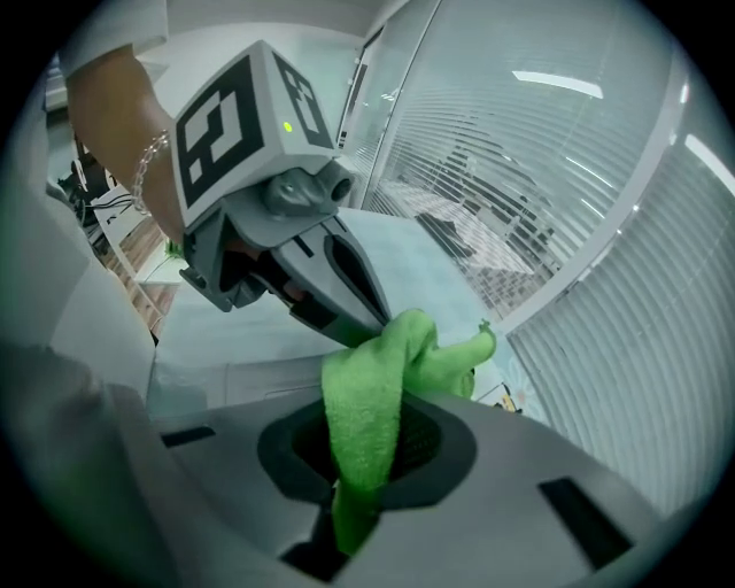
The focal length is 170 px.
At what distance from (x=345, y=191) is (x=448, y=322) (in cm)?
28.6

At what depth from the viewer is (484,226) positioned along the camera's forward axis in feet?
1.304

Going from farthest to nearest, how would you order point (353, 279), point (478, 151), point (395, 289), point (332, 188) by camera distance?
point (478, 151)
point (395, 289)
point (353, 279)
point (332, 188)

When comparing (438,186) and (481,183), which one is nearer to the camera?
(481,183)

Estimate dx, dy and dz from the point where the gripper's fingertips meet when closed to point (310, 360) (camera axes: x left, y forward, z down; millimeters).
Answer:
(65, 91, 27)

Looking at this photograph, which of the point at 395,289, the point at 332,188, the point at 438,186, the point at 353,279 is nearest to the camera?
the point at 332,188

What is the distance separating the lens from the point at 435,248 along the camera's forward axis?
49.7 cm

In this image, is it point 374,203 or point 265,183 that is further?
point 374,203

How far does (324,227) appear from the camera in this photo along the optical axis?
0.379ft

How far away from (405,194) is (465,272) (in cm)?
49.5

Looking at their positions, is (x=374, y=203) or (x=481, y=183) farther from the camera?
(x=374, y=203)

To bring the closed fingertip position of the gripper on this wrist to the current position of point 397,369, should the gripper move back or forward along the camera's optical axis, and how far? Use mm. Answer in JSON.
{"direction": "back", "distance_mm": 26}

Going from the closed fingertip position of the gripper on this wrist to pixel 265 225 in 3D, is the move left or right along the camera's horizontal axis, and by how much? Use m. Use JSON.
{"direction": "left", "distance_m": 0.039}

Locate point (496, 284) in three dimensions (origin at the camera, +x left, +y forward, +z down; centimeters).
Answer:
(-30.8, 36.8, -2.4)

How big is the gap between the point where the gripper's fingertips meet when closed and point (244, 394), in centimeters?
14.3

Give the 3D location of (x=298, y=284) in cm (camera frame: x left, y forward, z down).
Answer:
(3.8, 8.7, -0.5)

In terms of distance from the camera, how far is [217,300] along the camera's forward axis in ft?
0.363

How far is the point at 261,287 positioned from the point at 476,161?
24.00 inches

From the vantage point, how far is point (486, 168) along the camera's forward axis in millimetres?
362

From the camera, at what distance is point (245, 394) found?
0.146 m

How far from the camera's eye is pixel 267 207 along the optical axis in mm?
68

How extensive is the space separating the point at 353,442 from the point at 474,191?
58.9 centimetres

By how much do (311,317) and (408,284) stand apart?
274 mm

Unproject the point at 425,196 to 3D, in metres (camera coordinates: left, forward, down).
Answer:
(-0.216, 0.609, -0.379)

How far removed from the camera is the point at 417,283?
35.8 cm

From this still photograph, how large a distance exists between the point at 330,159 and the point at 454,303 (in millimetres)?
348

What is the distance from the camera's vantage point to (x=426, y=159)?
58.2 centimetres
